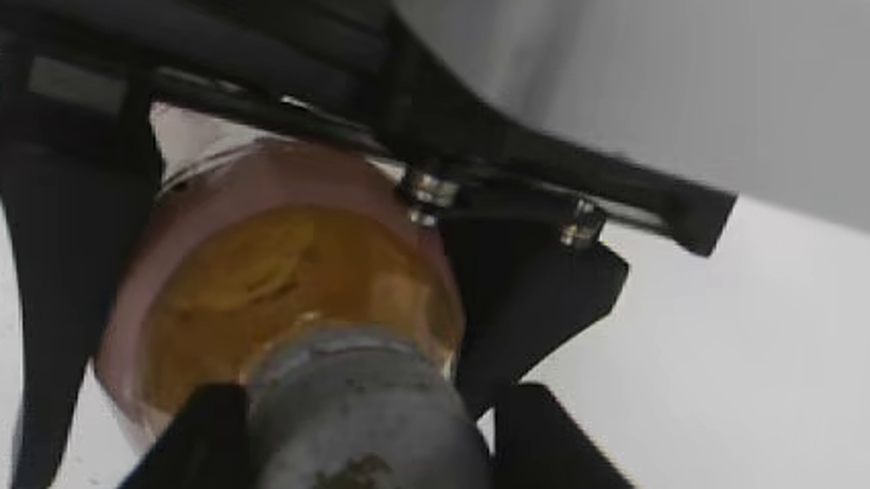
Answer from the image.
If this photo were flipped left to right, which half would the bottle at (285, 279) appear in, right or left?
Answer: right
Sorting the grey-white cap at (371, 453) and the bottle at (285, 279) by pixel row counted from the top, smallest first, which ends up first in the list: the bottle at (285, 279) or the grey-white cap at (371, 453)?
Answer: the bottle
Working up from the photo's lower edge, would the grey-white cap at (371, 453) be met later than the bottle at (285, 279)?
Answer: no
